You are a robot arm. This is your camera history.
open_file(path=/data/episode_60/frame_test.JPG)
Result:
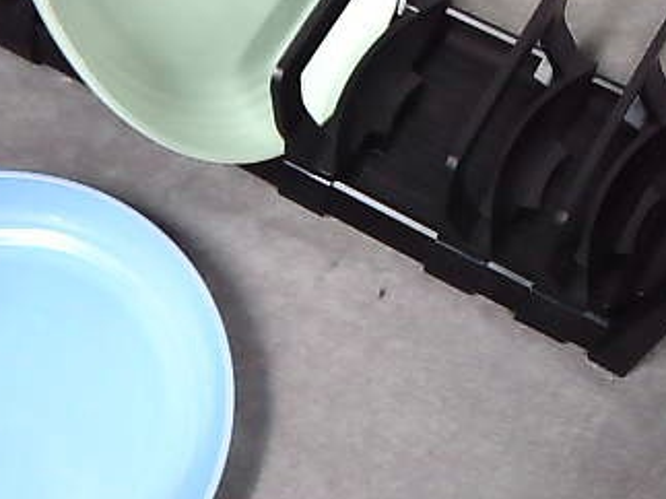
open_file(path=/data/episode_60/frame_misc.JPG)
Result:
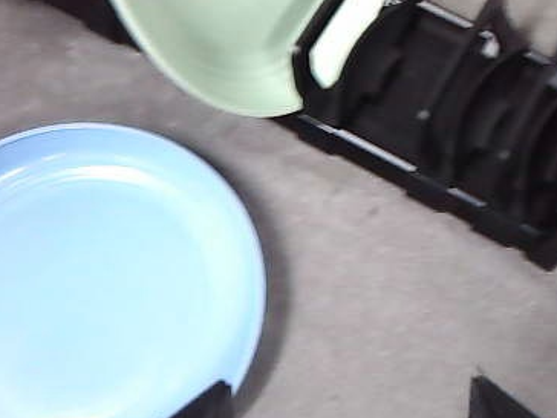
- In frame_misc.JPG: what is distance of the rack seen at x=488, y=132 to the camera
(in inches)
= 15.5
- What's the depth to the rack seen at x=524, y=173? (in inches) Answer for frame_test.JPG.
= 15.9
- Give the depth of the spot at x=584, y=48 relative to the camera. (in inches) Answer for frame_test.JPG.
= 17.8
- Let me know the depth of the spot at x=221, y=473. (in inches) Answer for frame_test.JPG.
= 13.4
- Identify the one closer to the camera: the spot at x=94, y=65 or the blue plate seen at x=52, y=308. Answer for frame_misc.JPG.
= blue plate seen at x=52, y=308
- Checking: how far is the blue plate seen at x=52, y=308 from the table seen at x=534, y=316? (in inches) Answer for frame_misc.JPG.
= 10.2
